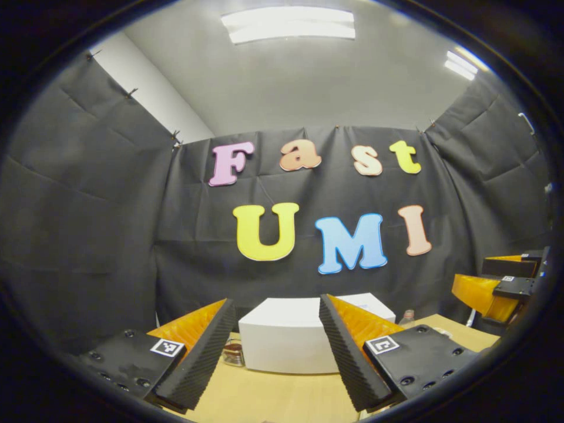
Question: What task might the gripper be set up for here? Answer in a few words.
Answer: Possibly handling items on the table

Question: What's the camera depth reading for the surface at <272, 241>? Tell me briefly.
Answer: About 96.6 centimeters from the camera.

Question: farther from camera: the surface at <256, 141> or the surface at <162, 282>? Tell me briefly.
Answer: It's the surface at <256, 141>.

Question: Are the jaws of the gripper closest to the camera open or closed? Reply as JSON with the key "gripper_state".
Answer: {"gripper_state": "open"}

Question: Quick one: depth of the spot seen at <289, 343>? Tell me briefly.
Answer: 38.9 centimeters, roughly.

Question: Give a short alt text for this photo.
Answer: Gripper facing colorful letters on black cloth

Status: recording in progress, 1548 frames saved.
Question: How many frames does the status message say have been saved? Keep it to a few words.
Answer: 1548 frames

